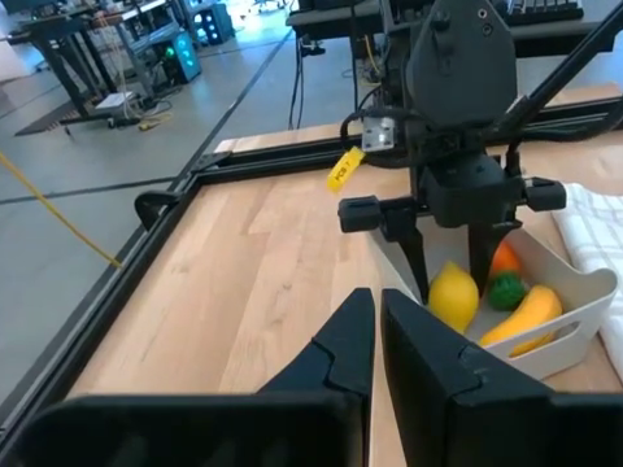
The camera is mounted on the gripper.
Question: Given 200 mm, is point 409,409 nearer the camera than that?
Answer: Yes.

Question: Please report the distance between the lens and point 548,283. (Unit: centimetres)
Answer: 35.3 cm.

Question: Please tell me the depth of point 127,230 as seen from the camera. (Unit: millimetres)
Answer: 2492 mm.

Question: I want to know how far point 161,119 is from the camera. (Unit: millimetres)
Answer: 3976 mm.

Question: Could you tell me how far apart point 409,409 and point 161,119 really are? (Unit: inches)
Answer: 168.4 in.

